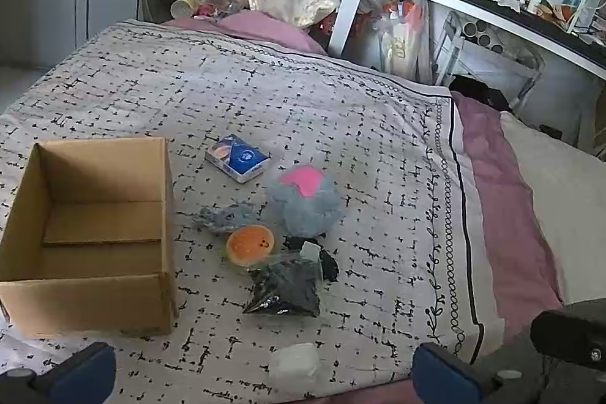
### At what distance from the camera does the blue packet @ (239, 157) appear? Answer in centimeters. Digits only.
58.7

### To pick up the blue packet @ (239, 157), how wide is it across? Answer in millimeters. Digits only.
75

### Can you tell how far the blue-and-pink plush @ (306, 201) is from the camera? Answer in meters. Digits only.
0.486

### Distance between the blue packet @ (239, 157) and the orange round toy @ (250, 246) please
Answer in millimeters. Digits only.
158

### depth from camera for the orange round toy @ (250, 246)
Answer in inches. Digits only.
18.8

